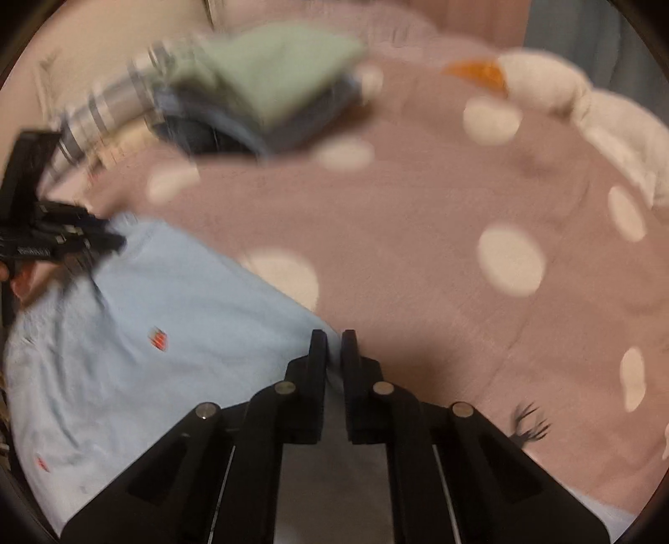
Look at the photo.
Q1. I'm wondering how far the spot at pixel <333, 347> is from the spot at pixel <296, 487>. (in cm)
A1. Straight line: 7.6 cm.

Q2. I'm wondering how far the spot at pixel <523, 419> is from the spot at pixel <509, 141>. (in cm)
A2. Straight line: 26.0 cm.

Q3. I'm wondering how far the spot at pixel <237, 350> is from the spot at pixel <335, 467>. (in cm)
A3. Straight line: 7.8 cm.

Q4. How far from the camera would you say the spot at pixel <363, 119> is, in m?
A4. Its depth is about 0.282 m.

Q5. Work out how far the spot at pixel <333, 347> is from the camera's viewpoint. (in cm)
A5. Depth: 12.7 cm.

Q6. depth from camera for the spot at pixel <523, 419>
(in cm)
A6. Somewhere near 10.9 cm.

